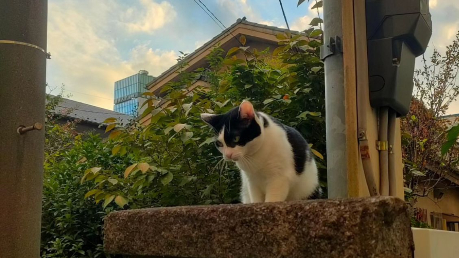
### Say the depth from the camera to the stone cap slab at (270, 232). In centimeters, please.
About 116.6 cm.

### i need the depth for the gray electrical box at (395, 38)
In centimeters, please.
The gray electrical box at (395, 38) sits about 159.8 cm away.

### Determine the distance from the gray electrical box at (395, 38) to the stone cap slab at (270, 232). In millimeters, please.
Around 755 mm.

